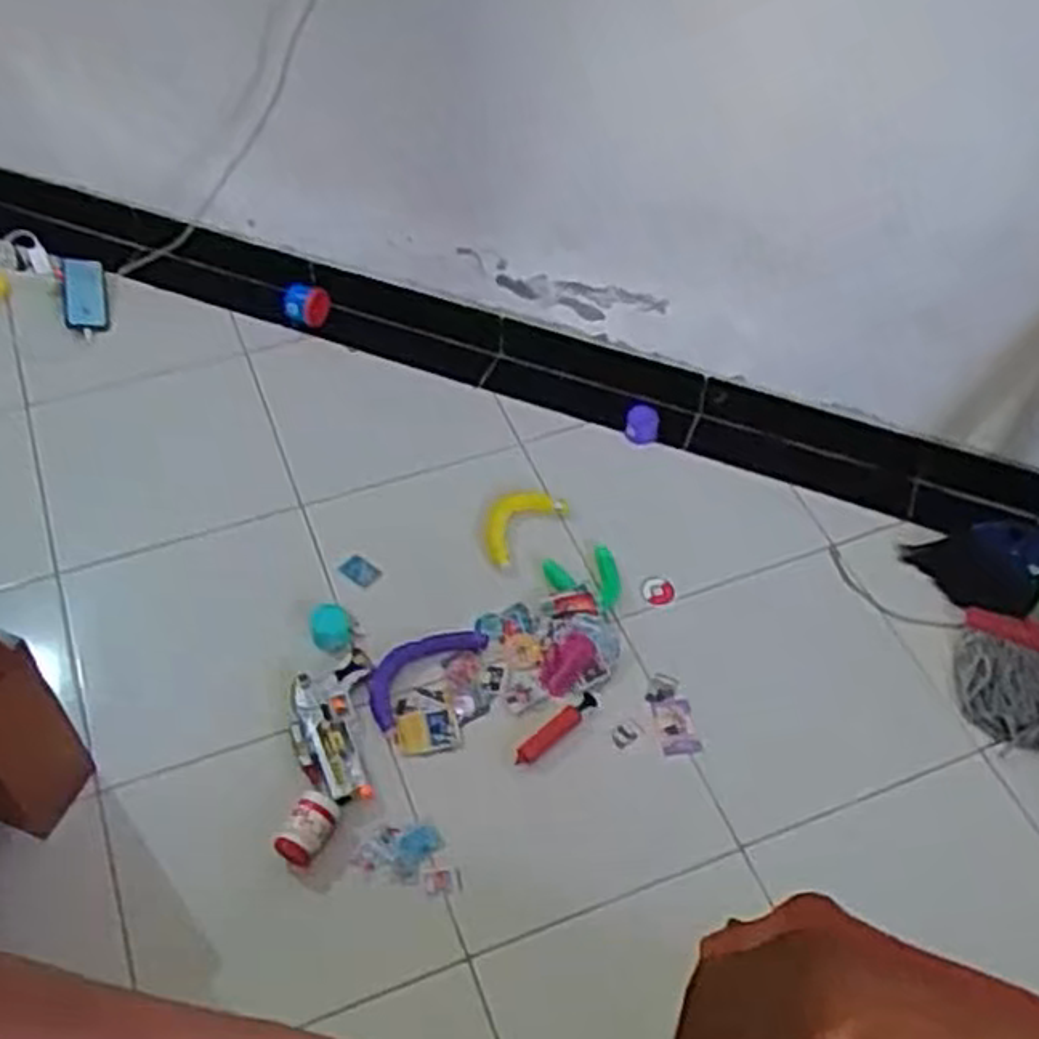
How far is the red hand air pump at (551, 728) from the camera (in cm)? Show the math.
Edges: (516, 764), (595, 695)
Real span ≈ 15.1 cm
Apparent span = √((595 − 516)² + (764 − 695)²) = 105 px
Focal length ≈ 1110 px
Depth = focal length × real span ÷ apparent span = 1110 × 15.1 ÷ 105 = 159.6 cm
